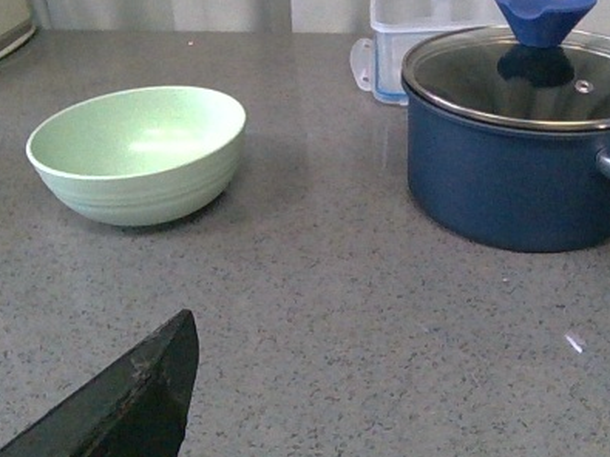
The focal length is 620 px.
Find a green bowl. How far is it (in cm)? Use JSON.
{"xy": [132, 158], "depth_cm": 44.9}
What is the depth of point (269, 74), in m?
0.637
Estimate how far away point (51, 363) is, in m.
0.301
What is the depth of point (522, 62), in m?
0.381
